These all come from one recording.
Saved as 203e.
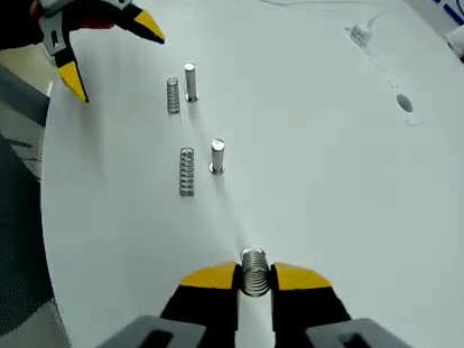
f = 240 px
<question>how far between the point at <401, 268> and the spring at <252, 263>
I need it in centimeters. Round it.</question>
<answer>24 cm</answer>
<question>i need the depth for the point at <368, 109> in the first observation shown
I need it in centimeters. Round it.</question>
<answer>32 cm</answer>
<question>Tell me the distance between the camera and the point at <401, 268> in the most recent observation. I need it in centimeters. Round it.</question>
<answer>23 cm</answer>
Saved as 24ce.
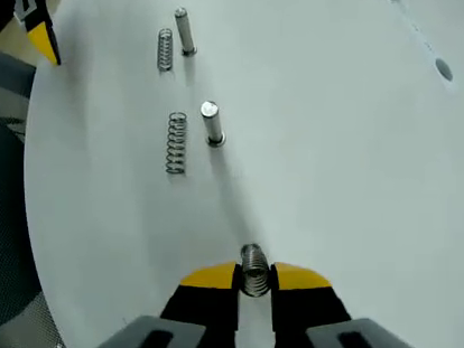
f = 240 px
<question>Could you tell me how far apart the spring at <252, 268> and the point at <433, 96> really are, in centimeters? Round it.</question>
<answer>31 cm</answer>
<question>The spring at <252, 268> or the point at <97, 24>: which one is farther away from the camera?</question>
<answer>the point at <97, 24></answer>
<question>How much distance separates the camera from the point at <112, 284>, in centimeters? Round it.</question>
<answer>18 cm</answer>
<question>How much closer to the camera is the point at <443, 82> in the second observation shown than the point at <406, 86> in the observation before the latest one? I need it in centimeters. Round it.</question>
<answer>13 cm</answer>
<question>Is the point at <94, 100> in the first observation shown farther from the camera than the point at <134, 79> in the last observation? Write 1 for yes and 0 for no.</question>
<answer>1</answer>
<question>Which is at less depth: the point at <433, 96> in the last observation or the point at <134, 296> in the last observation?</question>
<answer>the point at <134, 296> in the last observation</answer>
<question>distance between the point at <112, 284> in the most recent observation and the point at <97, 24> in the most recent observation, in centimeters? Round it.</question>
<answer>32 cm</answer>
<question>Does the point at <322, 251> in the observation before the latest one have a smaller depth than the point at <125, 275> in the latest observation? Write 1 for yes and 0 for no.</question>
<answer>0</answer>
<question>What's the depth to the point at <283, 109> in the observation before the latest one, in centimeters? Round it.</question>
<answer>30 cm</answer>
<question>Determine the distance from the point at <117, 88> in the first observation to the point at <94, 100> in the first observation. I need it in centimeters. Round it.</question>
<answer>4 cm</answer>
